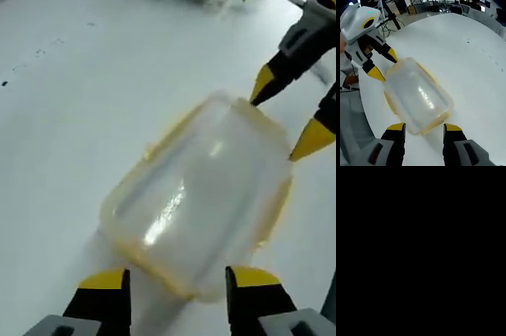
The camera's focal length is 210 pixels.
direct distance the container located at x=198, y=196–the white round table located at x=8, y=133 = 254 mm
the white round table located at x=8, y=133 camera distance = 209 mm
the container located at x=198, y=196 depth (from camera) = 222 mm
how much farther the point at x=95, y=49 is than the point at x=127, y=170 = 75 mm
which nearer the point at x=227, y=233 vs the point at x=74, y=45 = the point at x=227, y=233
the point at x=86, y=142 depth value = 224 mm
